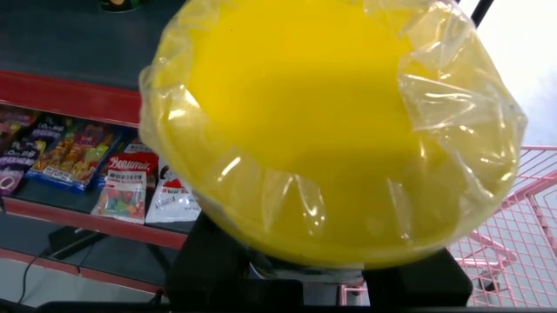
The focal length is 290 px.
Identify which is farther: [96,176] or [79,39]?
[96,176]

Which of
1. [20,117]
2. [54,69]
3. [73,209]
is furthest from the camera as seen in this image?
[20,117]

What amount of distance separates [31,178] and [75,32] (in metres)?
0.513

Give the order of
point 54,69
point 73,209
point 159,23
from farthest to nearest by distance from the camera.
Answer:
point 73,209
point 159,23
point 54,69

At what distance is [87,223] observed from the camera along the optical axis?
67.0 cm

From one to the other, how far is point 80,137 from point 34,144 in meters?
0.130

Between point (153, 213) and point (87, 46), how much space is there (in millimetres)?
402

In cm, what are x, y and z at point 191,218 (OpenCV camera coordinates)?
(-18.8, 13.8, 64.8)

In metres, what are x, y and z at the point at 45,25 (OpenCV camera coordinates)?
(-0.305, -0.178, 0.384)

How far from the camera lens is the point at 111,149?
0.730 meters

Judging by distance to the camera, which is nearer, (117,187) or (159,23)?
(159,23)

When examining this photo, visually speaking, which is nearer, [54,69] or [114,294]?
[54,69]

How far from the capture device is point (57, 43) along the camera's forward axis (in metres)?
0.354

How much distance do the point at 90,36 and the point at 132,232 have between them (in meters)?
0.446

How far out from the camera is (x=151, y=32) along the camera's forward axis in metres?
0.376

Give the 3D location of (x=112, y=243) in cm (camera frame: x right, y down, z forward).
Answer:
(-56.7, 30.2, 100.8)

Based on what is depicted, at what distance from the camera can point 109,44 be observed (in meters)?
0.355

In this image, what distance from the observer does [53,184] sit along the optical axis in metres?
0.687

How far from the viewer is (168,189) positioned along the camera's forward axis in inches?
26.04

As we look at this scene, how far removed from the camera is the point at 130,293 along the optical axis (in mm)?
965

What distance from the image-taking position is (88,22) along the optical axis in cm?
39.2

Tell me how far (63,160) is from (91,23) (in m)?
0.456

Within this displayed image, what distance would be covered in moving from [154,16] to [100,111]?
17.5 centimetres
